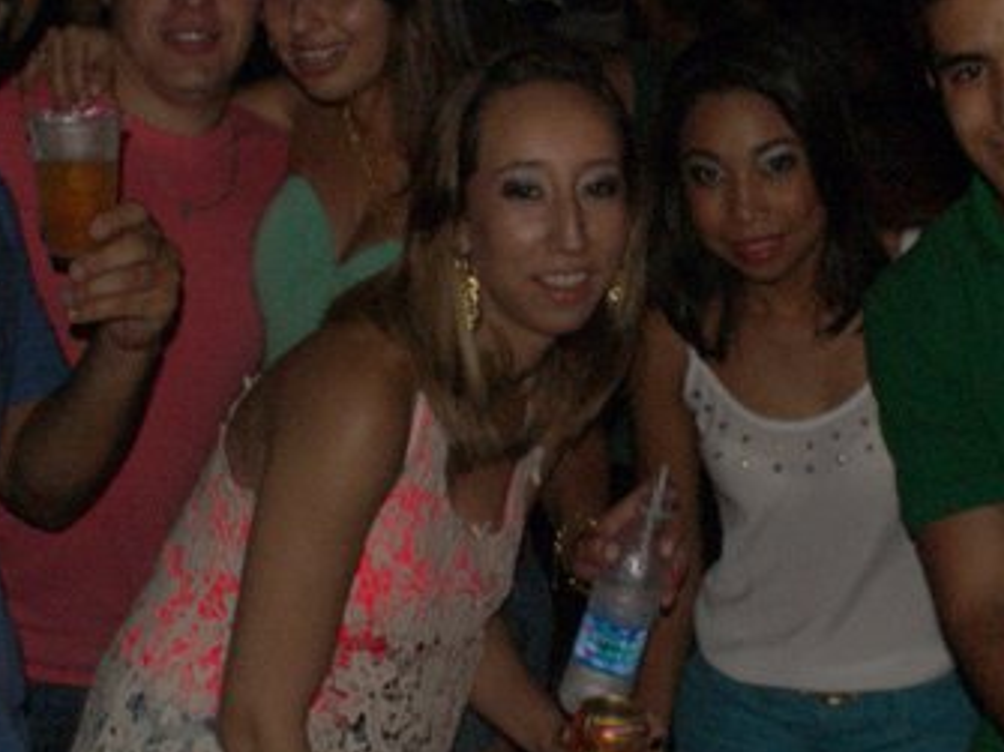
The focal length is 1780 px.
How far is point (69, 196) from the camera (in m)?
1.363
